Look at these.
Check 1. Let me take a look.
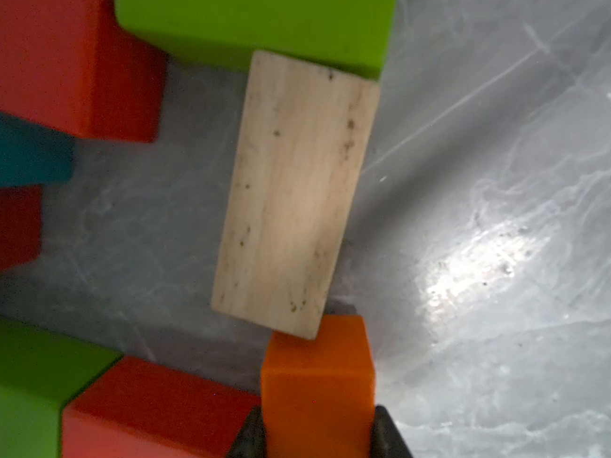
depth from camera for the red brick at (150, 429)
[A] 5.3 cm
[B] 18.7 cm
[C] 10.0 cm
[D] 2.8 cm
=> C
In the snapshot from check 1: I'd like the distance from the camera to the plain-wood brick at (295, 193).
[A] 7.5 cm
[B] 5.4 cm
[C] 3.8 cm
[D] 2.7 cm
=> A
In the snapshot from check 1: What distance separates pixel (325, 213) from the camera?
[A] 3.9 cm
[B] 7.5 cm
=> B
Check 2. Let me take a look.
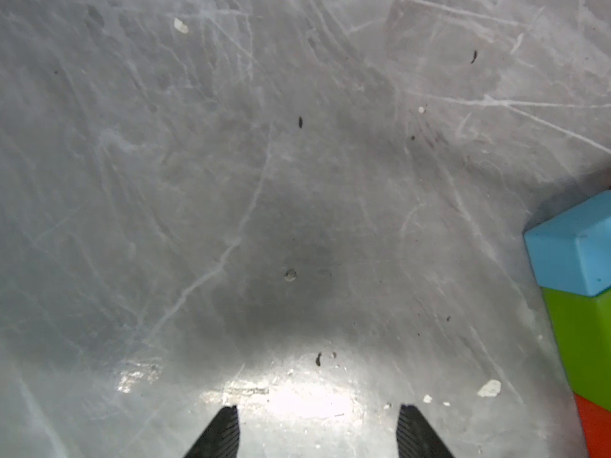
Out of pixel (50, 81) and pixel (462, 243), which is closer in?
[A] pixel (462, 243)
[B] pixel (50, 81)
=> B
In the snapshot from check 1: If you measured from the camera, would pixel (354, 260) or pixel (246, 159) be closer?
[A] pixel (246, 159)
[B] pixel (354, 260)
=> A
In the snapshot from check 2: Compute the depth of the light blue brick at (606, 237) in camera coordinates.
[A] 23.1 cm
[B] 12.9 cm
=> B
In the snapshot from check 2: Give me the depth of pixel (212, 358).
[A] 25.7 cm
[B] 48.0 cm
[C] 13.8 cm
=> C
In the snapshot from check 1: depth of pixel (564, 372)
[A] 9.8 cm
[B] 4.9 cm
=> A
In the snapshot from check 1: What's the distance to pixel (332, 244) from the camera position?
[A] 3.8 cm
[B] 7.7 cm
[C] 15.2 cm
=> B
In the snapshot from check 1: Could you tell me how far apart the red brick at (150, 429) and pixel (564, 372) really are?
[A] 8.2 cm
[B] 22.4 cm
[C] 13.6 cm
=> C
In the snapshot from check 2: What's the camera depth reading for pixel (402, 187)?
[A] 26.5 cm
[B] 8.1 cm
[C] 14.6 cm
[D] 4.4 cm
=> C
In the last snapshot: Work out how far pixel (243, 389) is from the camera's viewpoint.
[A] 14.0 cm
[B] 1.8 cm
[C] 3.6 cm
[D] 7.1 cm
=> A
